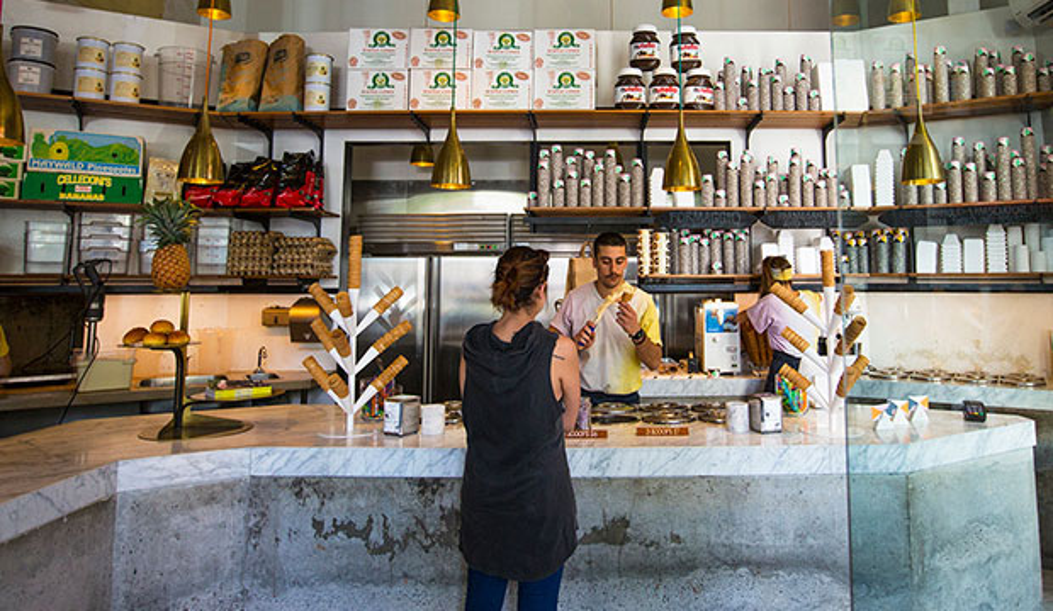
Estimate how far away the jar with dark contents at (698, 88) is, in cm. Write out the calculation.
Edges: (701, 67), (701, 109)
Real span ~ 30.8 cm
Span in pixels = 109 - 67 = 42 px
Focal length ~ 590 px
Distance = focal length * real span / span in pixels = 590 * 30.8 / 42 = 432.7 cm
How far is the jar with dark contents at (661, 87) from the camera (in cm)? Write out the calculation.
Edges: (663, 67), (663, 108)
Real span ~ 30.8 cm
Span in pixels = 108 - 67 = 41 px
Distance = focal length * real span / span in pixels = 590 * 30.8 / 41 = 443.2 cm
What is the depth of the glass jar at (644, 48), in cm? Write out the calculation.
Edges: (644, 24), (644, 71)
Real span ~ 33.1 cm
Span in pixels = 71 - 24 = 47 px
Distance = focal length * real span / span in pixels = 590 * 33.1 / 47 = 415.5 cm
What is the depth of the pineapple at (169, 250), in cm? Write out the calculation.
Edges: (173, 199), (160, 290)
Real span ~ 37.5 cm
Span in pixels = sqrt((173 - 160)**2 + (290 - 199)**2) = 92 px
Distance = focal length * real span / span in pixels = 590 * 37.5 / 92 = 240.5 cm
